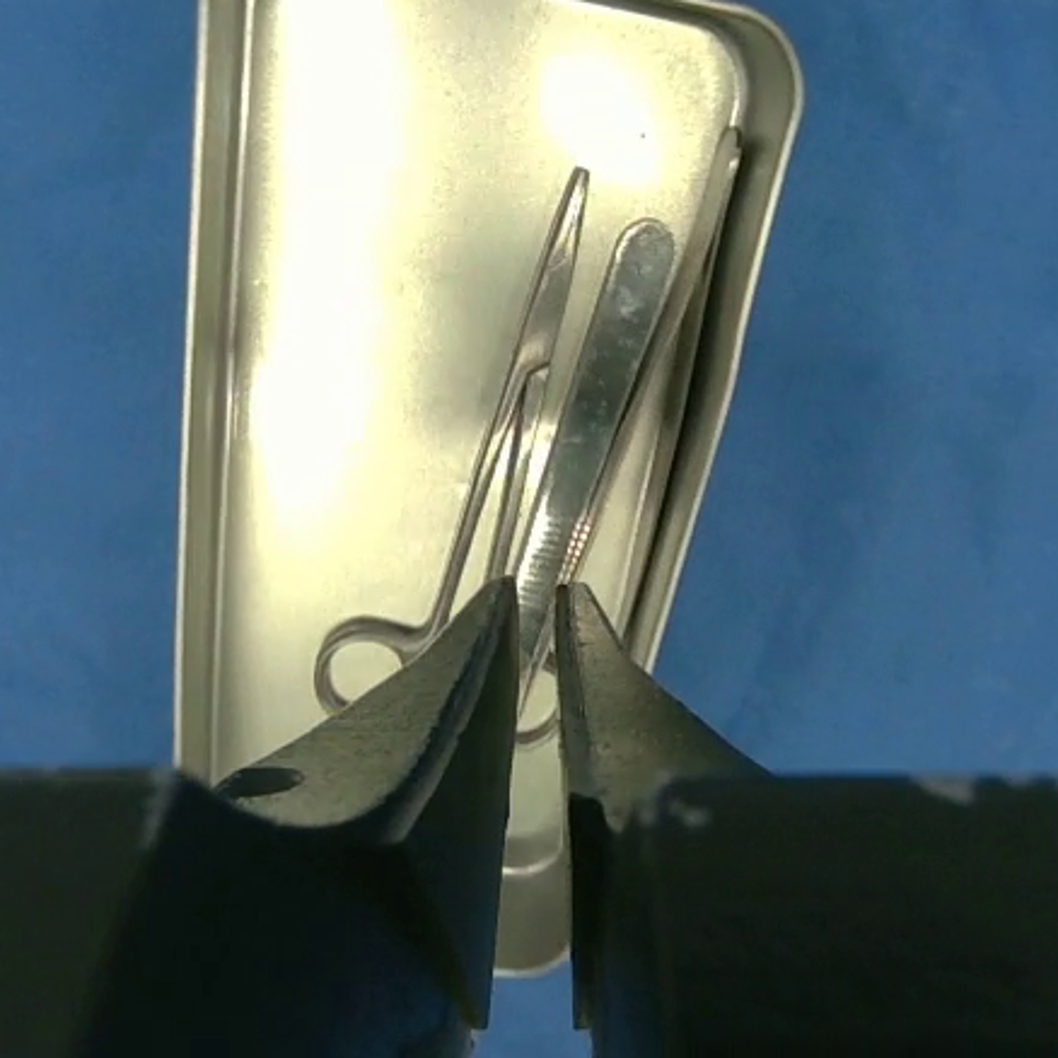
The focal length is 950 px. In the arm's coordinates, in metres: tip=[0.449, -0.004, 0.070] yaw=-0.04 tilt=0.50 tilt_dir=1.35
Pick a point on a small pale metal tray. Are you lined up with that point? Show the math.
Small pale metal tray: pixel (402, 90)
Going straight down, the gripper lands at: (529, 484)
Gap right in the picture ≈ -0.021 m
Gap up in the picture ≈ 0.074 m
Picture right, in the arm's axes = (cos(yaw), sin(yaw)) = (cos(-0.04), sin(-0.04)) = (0.999, -0.040)
Picture up, in the arm's axes = (-sin(yaw), cos(yaw)) = (0.040, 0.999)
Move = gap right · picture right + gap up · picture up = -0.021 · (0.999, -0.040) + 0.074 · (0.040, 0.999) = (-0.018, 0.075) m
Target = tip + move = (0.449, -0.004) + (-0.018, 0.075) = (0.431, 0.071) m
Distance to move = √((-0.018)² + 0.075²) = 0.077 m
Lined up (within 0.02 m)? 0.077 ≥ 0.02, so no
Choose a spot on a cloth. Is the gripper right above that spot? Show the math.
Cloth: pixel (1025, 520)
Going straight down, the gripper lands at: (529, 484)
Gap right in the picture ≈ 0.109 m
Gap up in the picture ≈ -0.013 m
Picture right, in the arm's axes = (cos(yaw), sin(yaw)) = (cos(-0.04), sin(-0.04)) = (0.999, -0.040)
Picture up, in the arm's axes = (-sin(yaw), cos(yaw)) = (0.040, 0.999)
Move = gap right · picture right + gap up · picture up = 0.109 · (0.999, -0.040) + (-0.013) · (0.040, 0.999) = (0.108, -0.017) m
Target = tip + move = (0.449, -0.004) + (0.108, -0.017) = (0.557, -0.021) m
Distance to move = √(0.108² + (-0.017)²) = 0.109 m
Lined up (within 0.02 m)? 0.109 ≥ 0.02, so no
